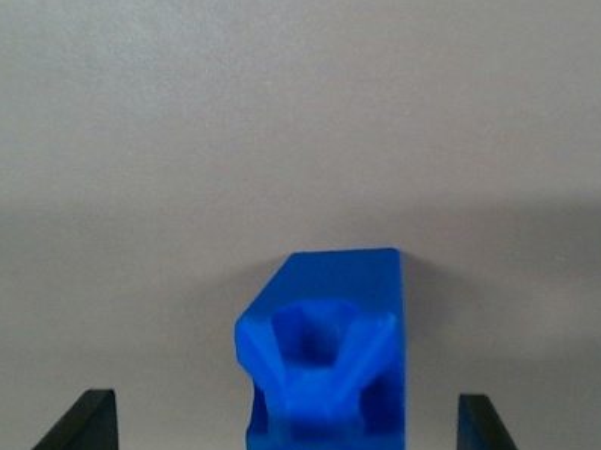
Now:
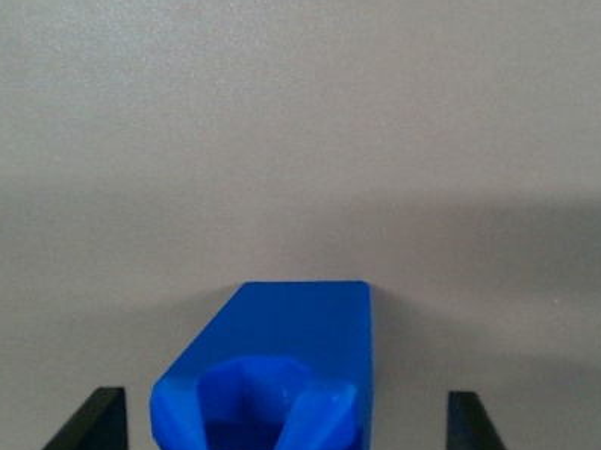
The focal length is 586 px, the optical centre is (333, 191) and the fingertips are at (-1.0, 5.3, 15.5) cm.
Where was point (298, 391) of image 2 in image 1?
[350, 321]
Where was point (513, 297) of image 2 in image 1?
[525, 261]
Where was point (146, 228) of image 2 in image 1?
[206, 209]
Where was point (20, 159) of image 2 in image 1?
[98, 156]
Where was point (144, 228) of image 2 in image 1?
[205, 209]
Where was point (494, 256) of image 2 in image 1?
[506, 225]
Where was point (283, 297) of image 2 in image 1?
[327, 262]
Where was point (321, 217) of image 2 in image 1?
[356, 195]
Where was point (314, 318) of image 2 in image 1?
[355, 275]
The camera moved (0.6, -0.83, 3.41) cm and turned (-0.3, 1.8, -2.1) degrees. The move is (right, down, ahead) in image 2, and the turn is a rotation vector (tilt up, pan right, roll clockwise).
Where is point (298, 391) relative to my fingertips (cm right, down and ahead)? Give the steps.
Match in image 1: (350, 321)
Lens distortion: small
With the camera's turn undone = (350, 321) rotated by (0.3, -1.8, 2.1) degrees = (327, 318)
Disparity in y = 318 − 391 = -73 px
Pixels from centre = 318 − 191 = 127 px
Depth = (focal length × move down − pixels from centre × move ahead) ÷ disparity = (586 × (-0.83) − 127 × 3.41) ÷ (-73) = (-486.38 − 433.07) ÷ (-73) = -919.45 ÷ (-73) = 12.6 cm
Right of the camera = (x − centre x) × depth ÷ focal length = (298 − 333) × 12.6 ÷ 586 = -0.8 cm
Down from the camera = (y − centre y) × depth ÷ focal length = (391 − 191) × 12.6 ÷ 586 = 4.3 cm
From the fingertips = (right, down, depth) − fingertips = (-0.8, 4.3, 12.6) − (-1.0, 5.3, 15.5) = (0.2, -1.0, -2.9) cm
Between the fingers? maybe
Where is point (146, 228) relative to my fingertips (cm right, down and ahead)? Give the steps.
Match in image 1: (206, 209)
Lens distortion: small
With the camera's turn undone = (206, 209) rotated by (0.3, -1.8, 2.1) degrees = (186, 201)
Disparity in x = 186 − 146 = 40 px
Pixels from centre = 186 − 333 = -147 px
Depth = (focal length × move right − pixels from centre × move ahead) ÷ disparity = (586 × 0.6 − (-147) × 3.41) ÷ 40 = (351.6 − (-501.27)) ÷ 40 = 852.87 ÷ 40 = 21.3 cm
Right of the camera = (x − centre x) × depth ÷ focal length = (146 − 333) × 21.3 ÷ 586 = -6.8 cm
Down from the camera = (y − centre y) × depth ÷ focal length = (228 − 191) × 21.3 ÷ 586 = 1.3 cm
From the fingertips = (right, down, depth) − fingertips = (-6.8, 1.3, 21.3) − (-1.0, 5.3, 15.5) = (-5.8, -4.0, 5.8) cm
Between the fingers? no
